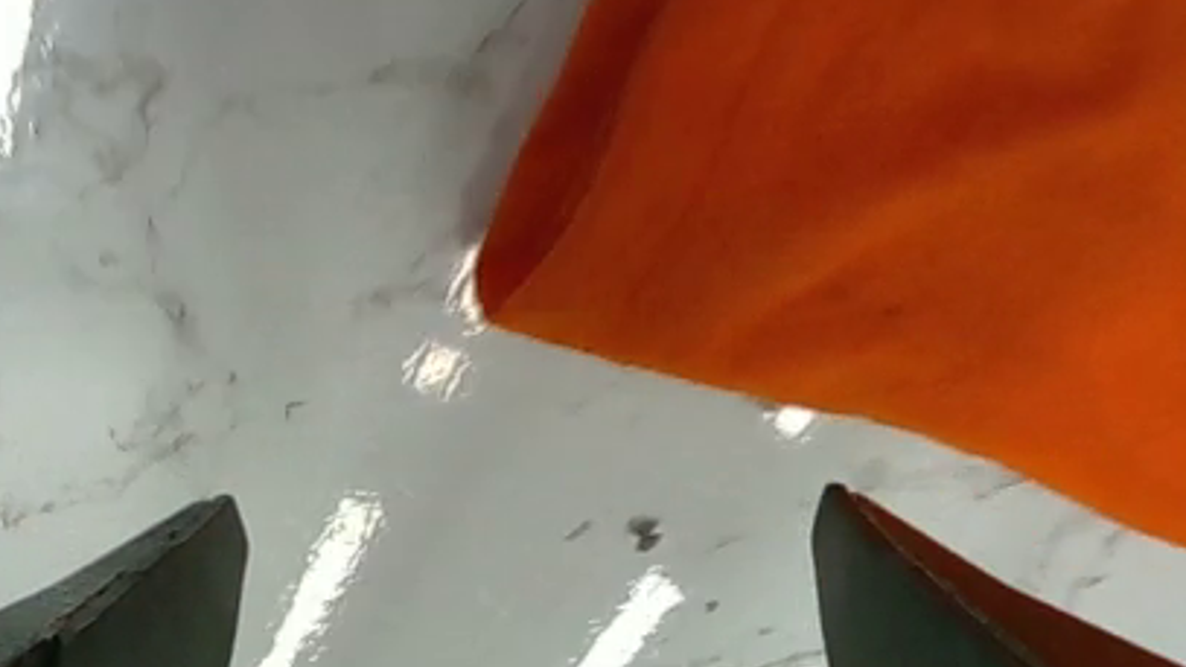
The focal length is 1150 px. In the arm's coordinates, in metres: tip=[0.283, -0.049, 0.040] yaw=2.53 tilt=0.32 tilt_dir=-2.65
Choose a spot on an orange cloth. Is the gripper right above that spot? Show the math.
Orange cloth: at (1000, 103)
Going straight down, the gripper lands at: (490, 371)
Error right in the image ~ 0.073 m
Error up in the image ~ 0.041 m
Image right, in the arm's axes = (cos(yaw), sin(yaw)) = (cos(2.53), sin(2.53)) = (-0.819, 0.574)
Image up, in the arm's axes = (-sin(yaw), cos(yaw)) = (-0.574, -0.819)
Move = error right * image right + error up * image up = 0.073 * (-0.819, 0.574) + 0.041 * (-0.574, -0.819) = (-0.083, 0.008) m
Goal = tip + move = (0.283, -0.049) + (-0.083, 0.008) = (0.200, -0.041) m
Distance to move = sqrt((-0.083)**2 + 0.008**2) = 0.083 m
Lined up (within 0.02 m)? 0.083 >= 0.02, so no
